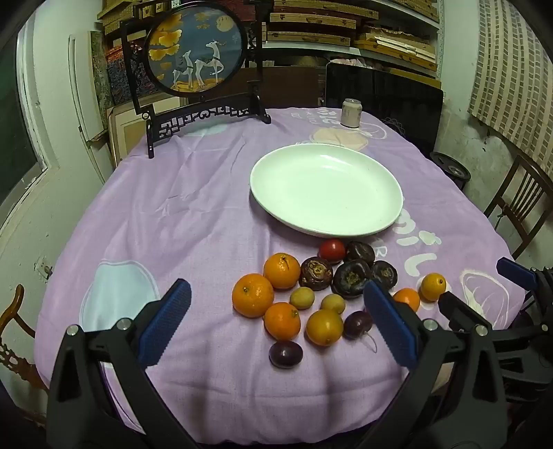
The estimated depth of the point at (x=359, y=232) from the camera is 24.8 centimetres.
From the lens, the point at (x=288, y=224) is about 26.5 centimetres away.
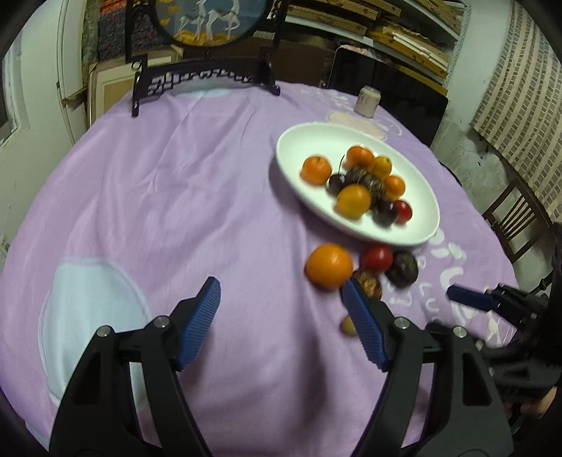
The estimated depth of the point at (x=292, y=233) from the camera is 21.7 centimetres.
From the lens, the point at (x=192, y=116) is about 35.6 centimetres away.
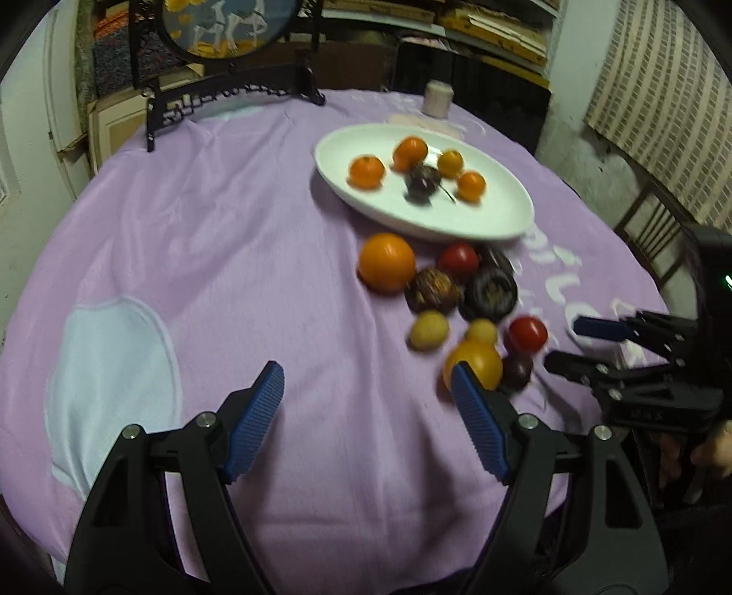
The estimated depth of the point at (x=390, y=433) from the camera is 13.7 centimetres.
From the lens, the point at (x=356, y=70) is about 97.9 centimetres away.
